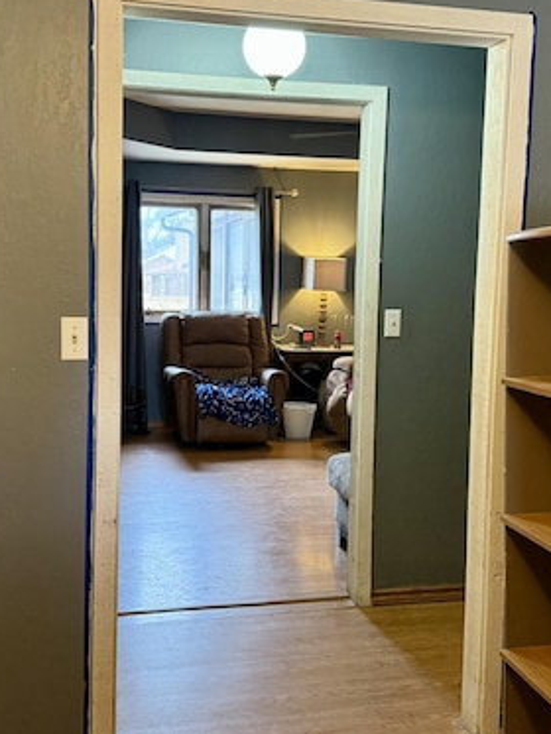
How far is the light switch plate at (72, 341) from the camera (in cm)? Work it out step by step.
Endpoints: (74, 316), (74, 361)
Real span ≈ 11.3 cm
Apparent span = 361 − 316 = 45 px
Focal length ≈ 830 px
Distance = focal length × real span ÷ apparent span = 830 × 11.3 ÷ 45 = 208.4 cm
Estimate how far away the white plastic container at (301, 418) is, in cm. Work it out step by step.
Endpoints: (299, 401), (299, 440)
Real span ≈ 31.8 cm
Apparent span = 440 − 401 = 39 px
Distance = focal length × real span ÷ apparent span = 830 × 31.8 ÷ 39 = 676.8 cm
